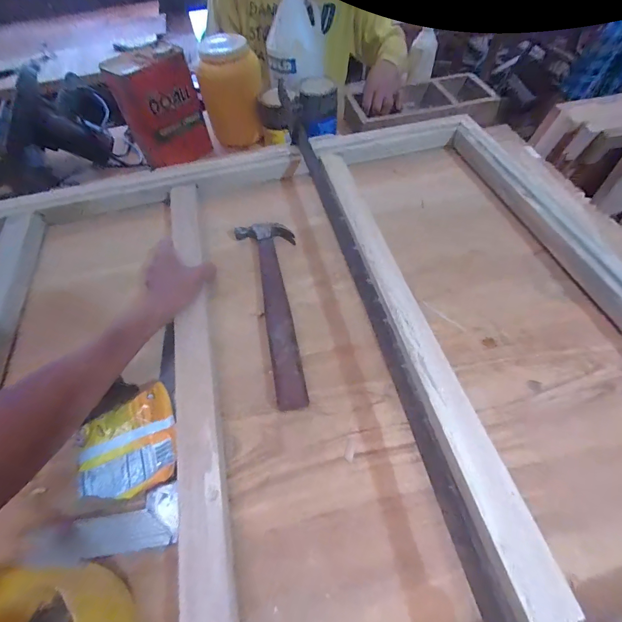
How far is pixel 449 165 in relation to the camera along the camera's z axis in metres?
0.70

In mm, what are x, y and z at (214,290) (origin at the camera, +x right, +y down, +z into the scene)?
(-144, -30, 495)

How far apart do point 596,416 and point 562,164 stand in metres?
1.52

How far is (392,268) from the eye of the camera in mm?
499

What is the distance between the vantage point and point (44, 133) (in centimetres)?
81.1

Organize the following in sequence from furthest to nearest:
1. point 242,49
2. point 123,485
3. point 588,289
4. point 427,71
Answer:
point 427,71
point 242,49
point 588,289
point 123,485

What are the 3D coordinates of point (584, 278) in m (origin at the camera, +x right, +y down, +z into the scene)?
(0.410, -0.048, 0.496)

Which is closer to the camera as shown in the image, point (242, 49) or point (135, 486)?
point (135, 486)

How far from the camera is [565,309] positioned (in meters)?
0.48

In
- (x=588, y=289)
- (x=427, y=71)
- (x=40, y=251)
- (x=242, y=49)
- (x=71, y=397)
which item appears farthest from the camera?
(x=427, y=71)

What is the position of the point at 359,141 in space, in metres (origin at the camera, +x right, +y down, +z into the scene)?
(0.099, -0.346, 0.677)

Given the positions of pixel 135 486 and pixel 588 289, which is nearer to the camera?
pixel 135 486

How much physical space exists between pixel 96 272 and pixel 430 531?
0.60 metres

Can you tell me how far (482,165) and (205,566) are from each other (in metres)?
0.77

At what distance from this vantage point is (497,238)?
564 mm

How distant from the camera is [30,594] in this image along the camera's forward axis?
12.57 inches

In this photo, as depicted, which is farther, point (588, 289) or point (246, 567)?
point (588, 289)

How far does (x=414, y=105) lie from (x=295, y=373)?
939 mm

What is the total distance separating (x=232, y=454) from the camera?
0.40 meters

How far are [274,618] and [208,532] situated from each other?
103 millimetres

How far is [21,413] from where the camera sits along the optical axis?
286mm

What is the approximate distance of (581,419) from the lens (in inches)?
15.97

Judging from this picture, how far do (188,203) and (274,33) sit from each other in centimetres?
59.7
